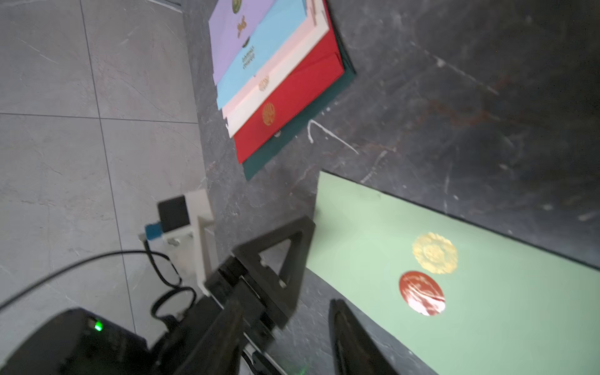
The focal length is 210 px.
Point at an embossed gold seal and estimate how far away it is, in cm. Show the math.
Location: (435, 253)
Edge pixels: (421, 266), (450, 241)
Size in the image = sqrt((450 - 421)^2 + (266 - 241)^2) = 38 px
Actual size: about 2.6 cm
Depth = focal length * actual size / size in the image = 210 * 2.6 / 38 = 14.4 cm
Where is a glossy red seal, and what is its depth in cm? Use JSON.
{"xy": [421, 293], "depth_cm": 15.6}
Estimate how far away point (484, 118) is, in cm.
11.8
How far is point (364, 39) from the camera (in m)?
0.164
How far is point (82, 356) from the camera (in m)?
0.113
